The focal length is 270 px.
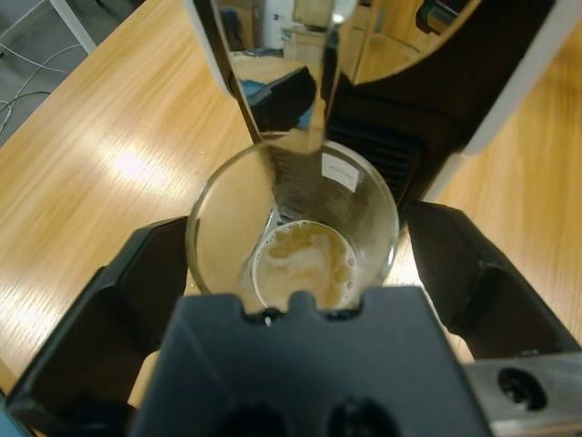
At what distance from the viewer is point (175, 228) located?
0.10 m

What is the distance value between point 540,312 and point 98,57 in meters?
0.46

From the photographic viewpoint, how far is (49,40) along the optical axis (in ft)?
5.60

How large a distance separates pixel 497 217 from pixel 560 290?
61 mm

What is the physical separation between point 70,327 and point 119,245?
183 millimetres

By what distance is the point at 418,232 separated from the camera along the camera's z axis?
105mm

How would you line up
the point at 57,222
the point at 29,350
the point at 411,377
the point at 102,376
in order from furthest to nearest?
1. the point at 57,222
2. the point at 29,350
3. the point at 102,376
4. the point at 411,377

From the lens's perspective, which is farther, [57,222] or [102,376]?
[57,222]

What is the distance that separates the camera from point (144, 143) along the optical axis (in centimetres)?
25.8

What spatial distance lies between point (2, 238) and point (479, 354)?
1.149 ft

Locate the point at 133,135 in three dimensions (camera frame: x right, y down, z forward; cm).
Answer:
(-16.0, -9.9, 26.3)

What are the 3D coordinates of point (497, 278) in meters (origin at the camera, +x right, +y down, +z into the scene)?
(0.053, 0.011, 0.070)

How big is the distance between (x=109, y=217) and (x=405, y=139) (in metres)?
0.24

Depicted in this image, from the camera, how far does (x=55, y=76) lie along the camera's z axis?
1536 mm

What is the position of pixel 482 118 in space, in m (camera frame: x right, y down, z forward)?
(0.054, -0.034, 0.078)

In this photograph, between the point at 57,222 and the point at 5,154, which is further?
the point at 5,154

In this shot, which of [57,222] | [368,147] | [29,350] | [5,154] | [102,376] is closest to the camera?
[102,376]

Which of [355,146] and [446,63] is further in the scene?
[355,146]

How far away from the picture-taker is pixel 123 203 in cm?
23.3

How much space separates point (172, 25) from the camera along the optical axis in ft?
1.09

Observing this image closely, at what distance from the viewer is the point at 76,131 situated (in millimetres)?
273

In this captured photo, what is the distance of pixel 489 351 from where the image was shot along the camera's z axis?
7.4 cm

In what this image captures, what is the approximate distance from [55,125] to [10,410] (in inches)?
13.49
